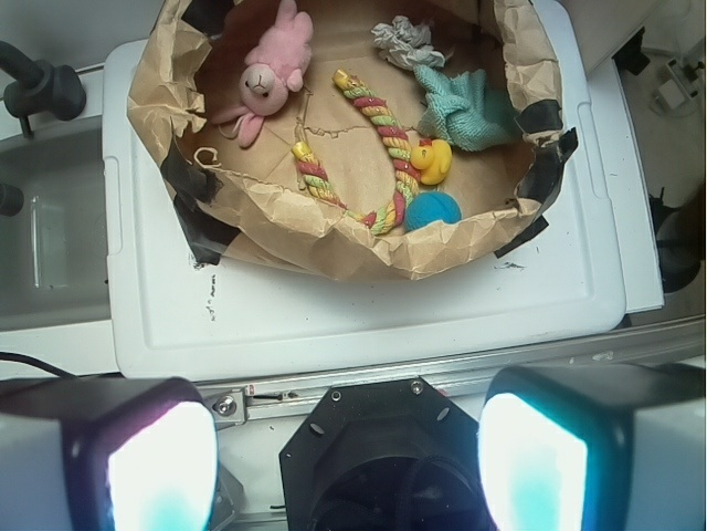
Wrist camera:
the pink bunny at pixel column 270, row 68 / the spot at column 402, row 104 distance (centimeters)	11
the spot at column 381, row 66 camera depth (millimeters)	291
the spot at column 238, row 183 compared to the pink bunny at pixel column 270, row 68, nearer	spot at column 238, row 183
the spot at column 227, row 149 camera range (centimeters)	30
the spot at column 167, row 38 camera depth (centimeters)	20
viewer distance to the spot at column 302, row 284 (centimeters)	29
